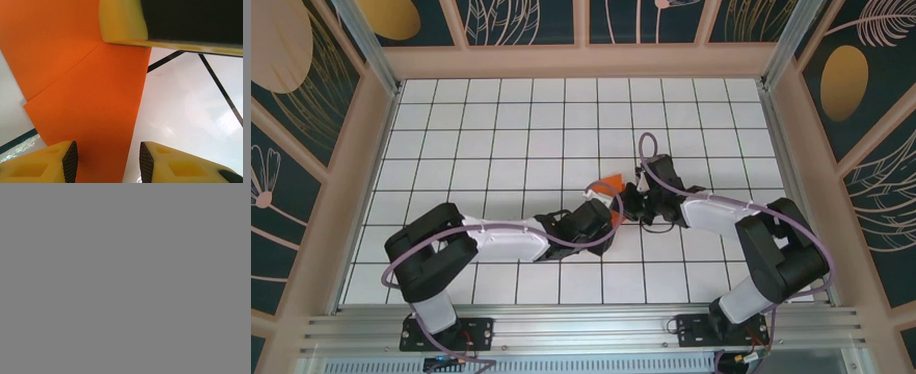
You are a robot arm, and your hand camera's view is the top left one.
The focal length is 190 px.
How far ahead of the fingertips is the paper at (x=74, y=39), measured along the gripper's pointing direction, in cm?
Around 5.6 centimeters.
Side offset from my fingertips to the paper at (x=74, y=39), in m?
0.023 meters left.
